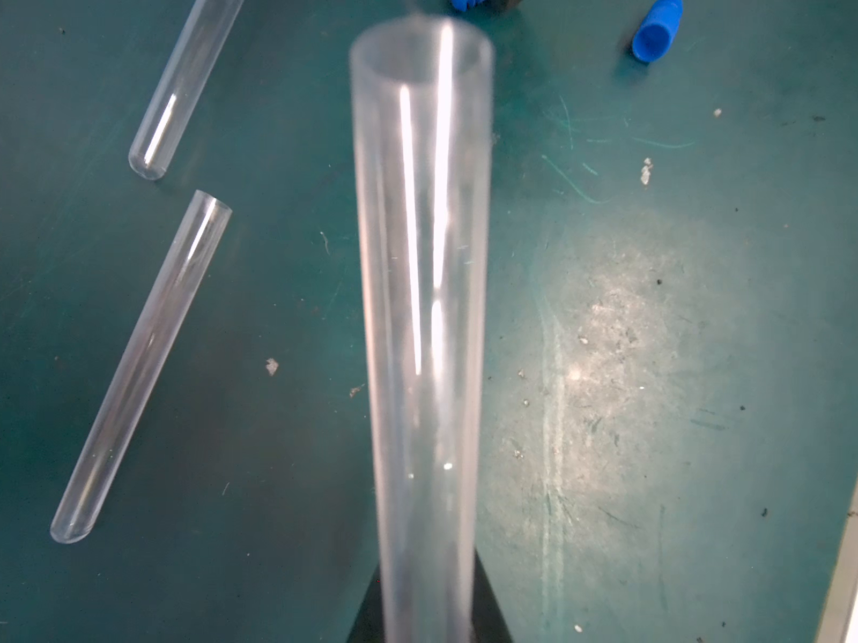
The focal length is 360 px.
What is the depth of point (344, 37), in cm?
16.5
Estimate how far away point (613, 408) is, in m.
0.16
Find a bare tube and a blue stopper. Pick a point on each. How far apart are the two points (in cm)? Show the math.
Bare tube: pixel (147, 164), depth ≈ 16.1 cm
Blue stopper: pixel (654, 36), depth ≈ 15.8 cm
Difference across the image ≈ 23.0 cm
Depth difference = 16.1 - 15.8 = 0.3 cm
Total distance = √(difference across the image² + depth difference²) = √(23.0² + 0.3²) = 23.0 cm
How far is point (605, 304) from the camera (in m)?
0.16
